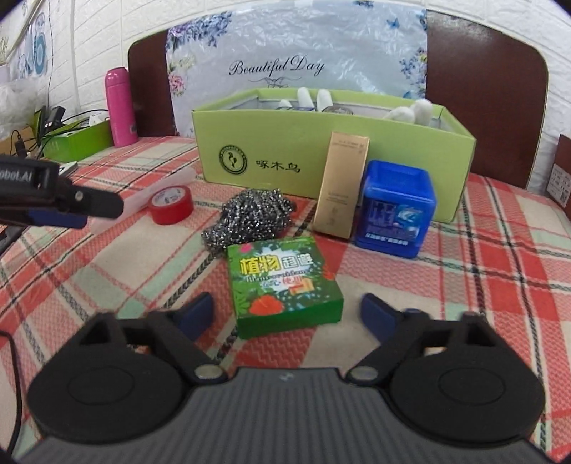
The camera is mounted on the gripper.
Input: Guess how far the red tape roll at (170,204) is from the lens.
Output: roughly 235 mm
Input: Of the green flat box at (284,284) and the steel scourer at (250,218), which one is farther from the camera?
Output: the steel scourer
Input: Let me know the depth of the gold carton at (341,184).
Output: roughly 199 mm
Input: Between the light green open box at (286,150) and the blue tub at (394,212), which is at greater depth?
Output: the light green open box
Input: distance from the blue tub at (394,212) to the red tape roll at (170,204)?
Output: roughly 196 mm
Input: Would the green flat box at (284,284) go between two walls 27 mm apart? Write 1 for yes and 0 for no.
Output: 0
